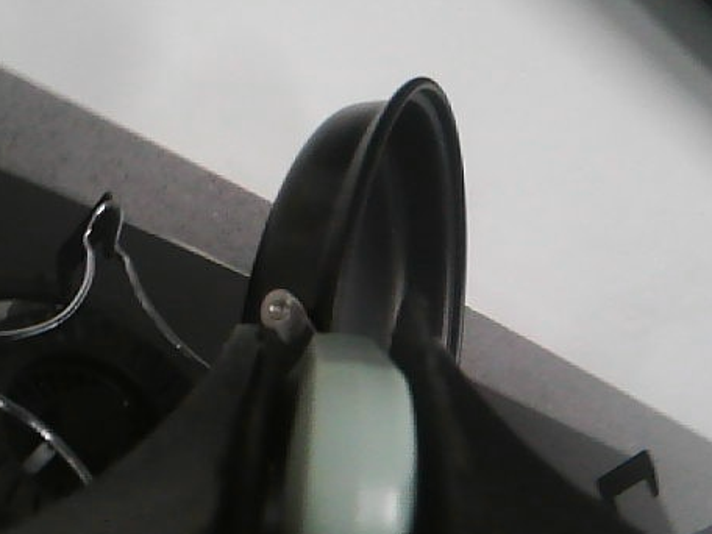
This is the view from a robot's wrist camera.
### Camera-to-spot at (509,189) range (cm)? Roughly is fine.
60cm

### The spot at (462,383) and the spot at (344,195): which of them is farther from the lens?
The spot at (344,195)

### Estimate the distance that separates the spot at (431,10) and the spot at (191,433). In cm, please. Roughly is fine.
44cm

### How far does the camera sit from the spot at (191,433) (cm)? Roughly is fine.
9cm

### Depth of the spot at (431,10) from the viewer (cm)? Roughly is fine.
48cm

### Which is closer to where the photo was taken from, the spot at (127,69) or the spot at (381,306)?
The spot at (381,306)

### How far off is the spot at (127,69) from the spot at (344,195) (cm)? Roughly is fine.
36cm

